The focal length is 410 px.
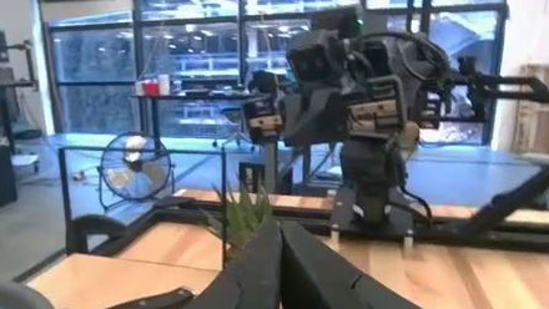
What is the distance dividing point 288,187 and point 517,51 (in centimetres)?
284.4

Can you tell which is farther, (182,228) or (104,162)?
(104,162)

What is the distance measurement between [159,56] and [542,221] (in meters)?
4.526

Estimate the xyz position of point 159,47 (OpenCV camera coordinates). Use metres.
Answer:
(-1.342, -1.234, 4.635)

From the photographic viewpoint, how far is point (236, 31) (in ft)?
14.633

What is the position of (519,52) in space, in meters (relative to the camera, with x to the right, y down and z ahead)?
(2.303, -0.956, 3.979)

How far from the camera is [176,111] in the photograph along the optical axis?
4.462 meters

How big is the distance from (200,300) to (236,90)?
4.013 m

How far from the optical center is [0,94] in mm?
3570

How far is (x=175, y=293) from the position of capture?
1.221 ft

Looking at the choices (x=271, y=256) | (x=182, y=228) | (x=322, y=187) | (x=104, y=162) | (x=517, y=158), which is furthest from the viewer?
(x=517, y=158)

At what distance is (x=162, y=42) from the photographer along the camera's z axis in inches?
181.96

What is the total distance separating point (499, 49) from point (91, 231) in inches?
174.05

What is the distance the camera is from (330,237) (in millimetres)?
636

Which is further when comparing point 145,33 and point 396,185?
point 145,33

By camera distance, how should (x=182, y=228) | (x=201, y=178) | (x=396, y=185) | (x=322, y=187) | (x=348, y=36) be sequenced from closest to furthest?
(x=348, y=36) < (x=396, y=185) < (x=182, y=228) < (x=322, y=187) < (x=201, y=178)

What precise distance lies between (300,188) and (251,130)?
222.7 cm

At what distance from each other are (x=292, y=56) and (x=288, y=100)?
49 mm

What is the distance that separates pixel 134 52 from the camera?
4671 mm

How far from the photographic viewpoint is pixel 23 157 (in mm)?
3693

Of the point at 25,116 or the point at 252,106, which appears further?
the point at 25,116

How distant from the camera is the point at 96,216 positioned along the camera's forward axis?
598 mm

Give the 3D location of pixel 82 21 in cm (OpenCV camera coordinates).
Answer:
(-230.6, -159.9, 474.3)
